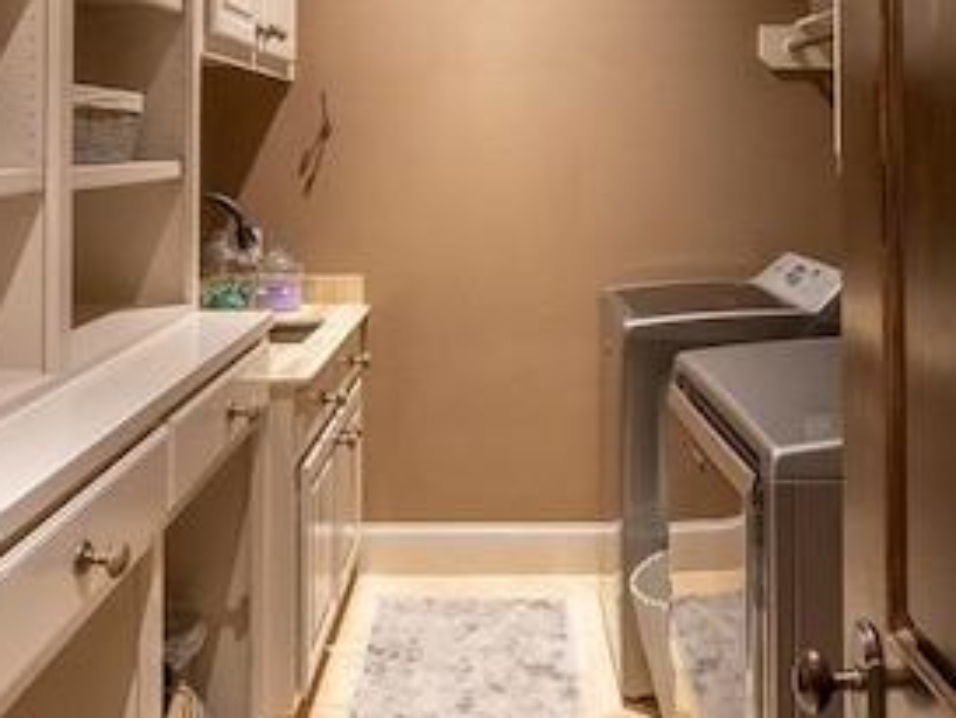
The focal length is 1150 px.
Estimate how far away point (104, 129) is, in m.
2.09
